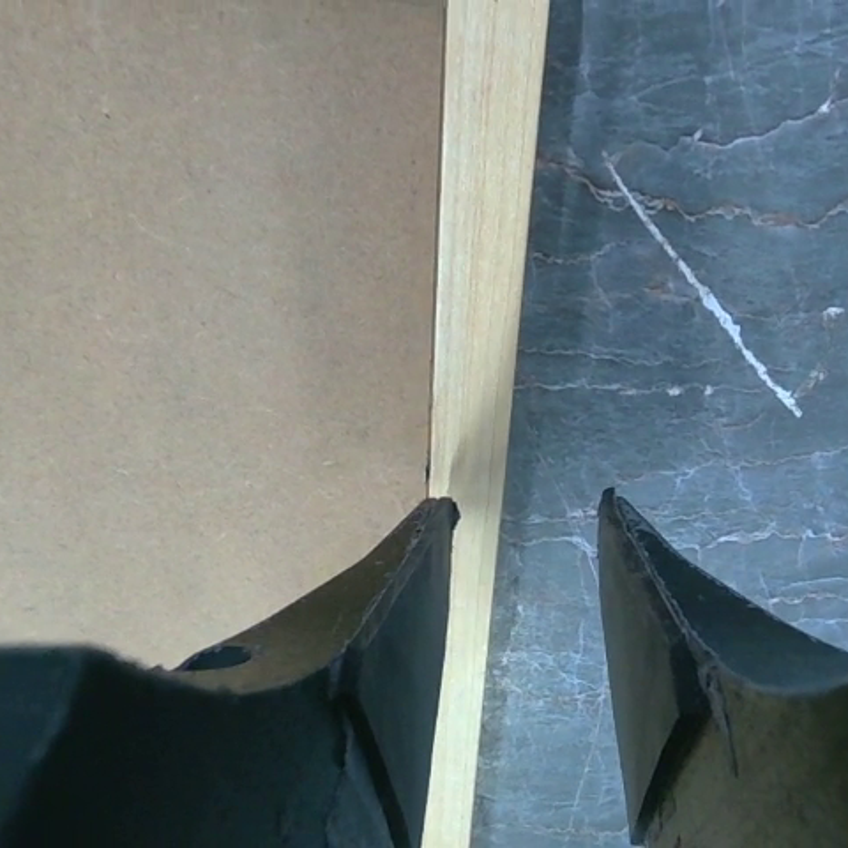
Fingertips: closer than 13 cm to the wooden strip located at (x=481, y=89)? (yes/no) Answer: Yes.
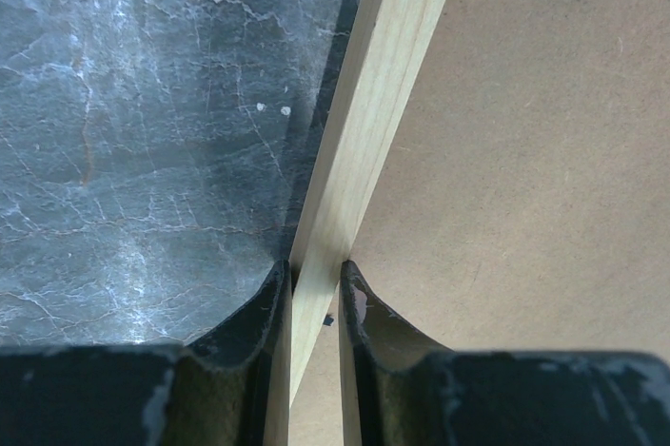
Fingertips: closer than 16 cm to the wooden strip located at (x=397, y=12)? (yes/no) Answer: Yes.
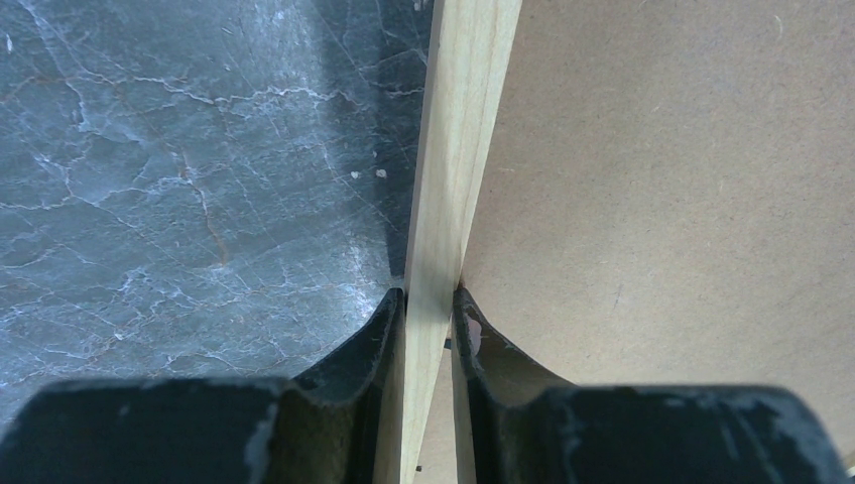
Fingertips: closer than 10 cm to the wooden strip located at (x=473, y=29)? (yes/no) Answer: Yes.
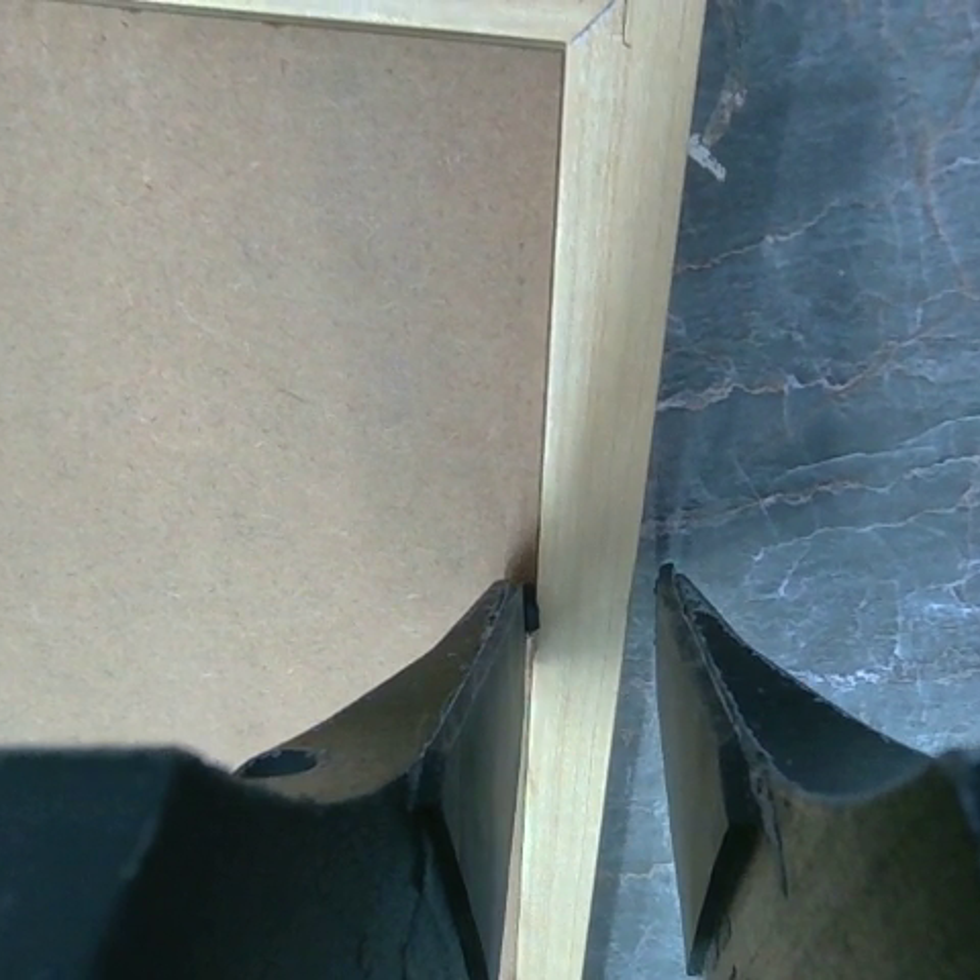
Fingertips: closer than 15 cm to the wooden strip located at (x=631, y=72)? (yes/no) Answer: Yes.
